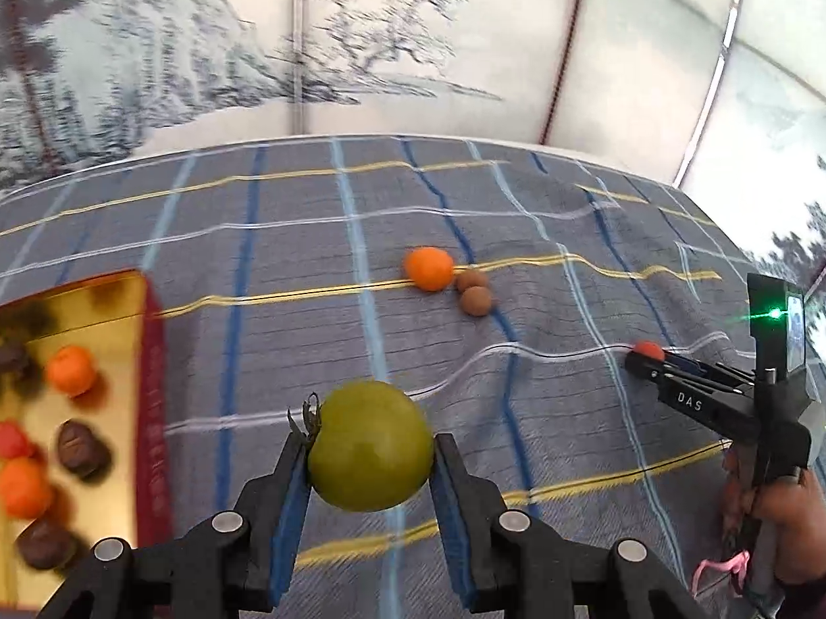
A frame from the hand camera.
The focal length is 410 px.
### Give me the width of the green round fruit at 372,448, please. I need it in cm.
3.1 centimetres

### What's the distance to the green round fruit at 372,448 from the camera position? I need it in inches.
3.8 inches

